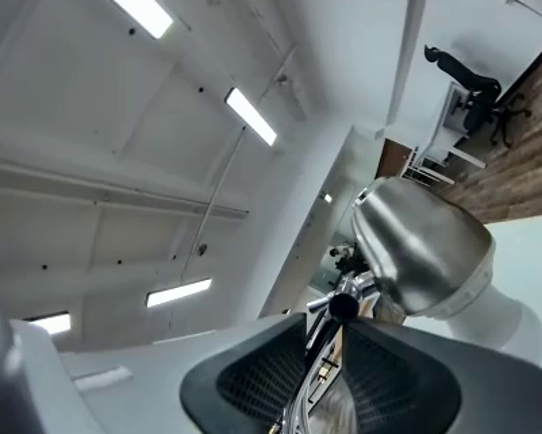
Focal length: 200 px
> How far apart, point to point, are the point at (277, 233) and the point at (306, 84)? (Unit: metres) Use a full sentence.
Measured point to point, the point at (277, 233) and the point at (306, 84) are 2.93 m apart.
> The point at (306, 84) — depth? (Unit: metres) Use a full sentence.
The camera's distance to the point at (306, 84) comes out to 3.33 m.
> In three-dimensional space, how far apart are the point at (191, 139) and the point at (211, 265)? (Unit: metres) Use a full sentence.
As the crow flies, the point at (191, 139) to the point at (211, 265) is 2.73 m.
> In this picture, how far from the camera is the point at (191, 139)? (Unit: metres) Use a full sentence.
The distance between the lens and the point at (191, 139) is 2.61 m.
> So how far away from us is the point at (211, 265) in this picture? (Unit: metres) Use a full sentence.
Along the camera's viewing axis, the point at (211, 265) is 4.42 m out.
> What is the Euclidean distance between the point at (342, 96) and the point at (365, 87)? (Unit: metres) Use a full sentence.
Taking depth into account, the point at (342, 96) and the point at (365, 87) are 0.62 m apart.
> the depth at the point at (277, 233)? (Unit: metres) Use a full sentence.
From the lens, the point at (277, 233) is about 4.15 m away.
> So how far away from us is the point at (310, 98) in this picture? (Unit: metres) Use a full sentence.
The camera sees the point at (310, 98) at a depth of 3.68 m.
